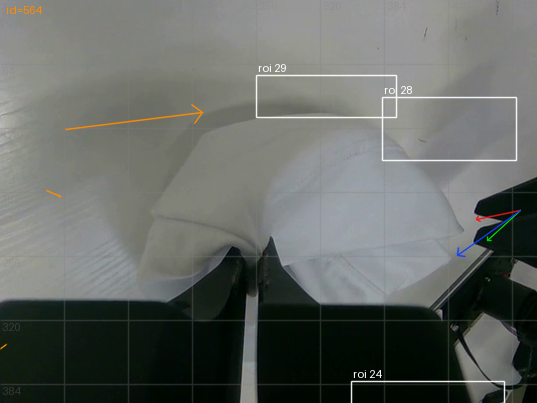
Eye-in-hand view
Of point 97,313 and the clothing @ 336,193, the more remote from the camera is the clothing @ 336,193.
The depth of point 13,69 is 5.7 in.
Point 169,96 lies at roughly 7.2 in from the camera.
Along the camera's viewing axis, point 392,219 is 8.6 in out.
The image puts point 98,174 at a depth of 6.9 in.
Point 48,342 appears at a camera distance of 1.2 in.
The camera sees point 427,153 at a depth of 13.3 in.
